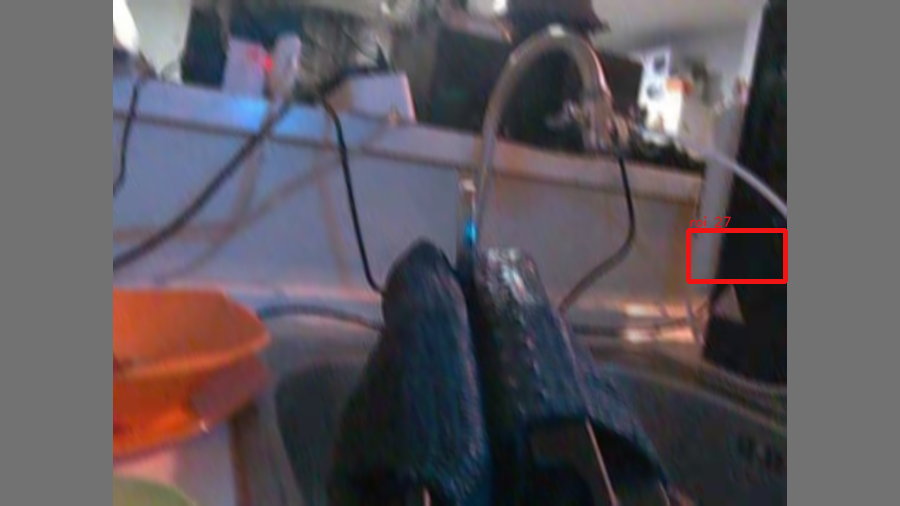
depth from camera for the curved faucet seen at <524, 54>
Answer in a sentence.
The depth is 54.8 cm.
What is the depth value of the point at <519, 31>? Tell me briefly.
Roughly 78.0 cm.
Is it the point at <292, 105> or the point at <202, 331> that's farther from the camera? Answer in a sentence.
It would be the point at <292, 105>.
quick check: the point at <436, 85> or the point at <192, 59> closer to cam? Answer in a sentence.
That's the point at <192, 59>.
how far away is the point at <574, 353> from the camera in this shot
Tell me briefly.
Close to 6.9 cm.
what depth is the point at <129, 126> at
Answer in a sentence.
The camera is 49.4 cm from the point at <129, 126>.
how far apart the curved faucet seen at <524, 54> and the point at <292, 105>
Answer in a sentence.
I'd say 23.0 cm.
